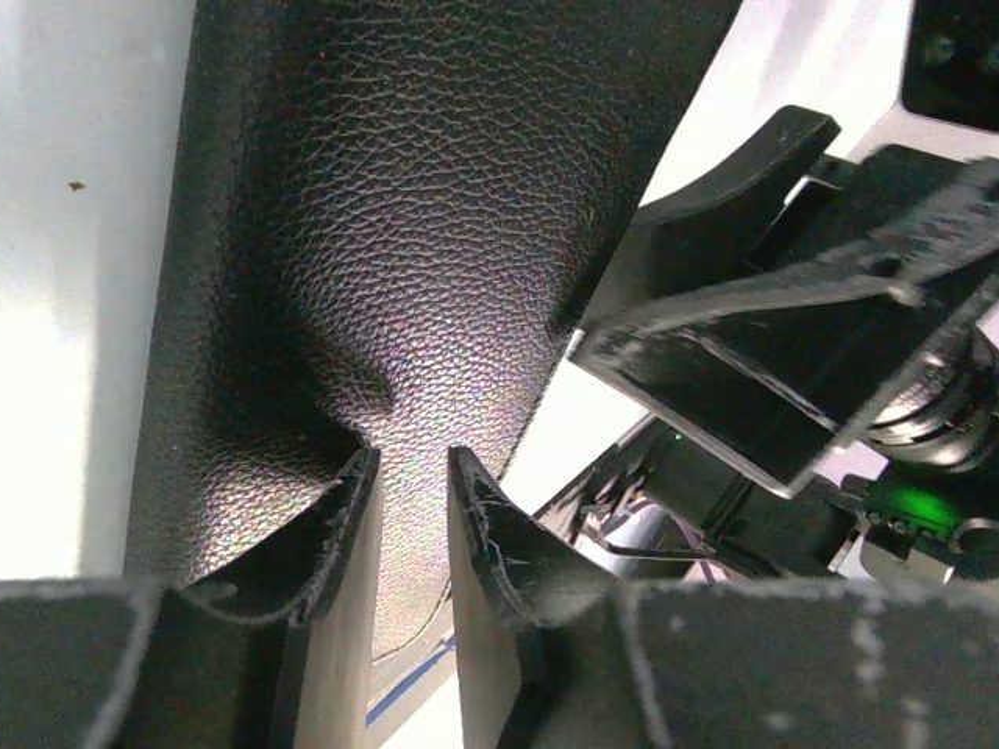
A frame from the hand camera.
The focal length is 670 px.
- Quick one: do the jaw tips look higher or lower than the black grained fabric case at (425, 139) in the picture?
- lower
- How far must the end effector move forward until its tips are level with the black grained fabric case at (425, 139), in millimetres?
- 21 millimetres
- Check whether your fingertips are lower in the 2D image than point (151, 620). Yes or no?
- no
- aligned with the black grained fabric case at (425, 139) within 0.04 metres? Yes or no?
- no
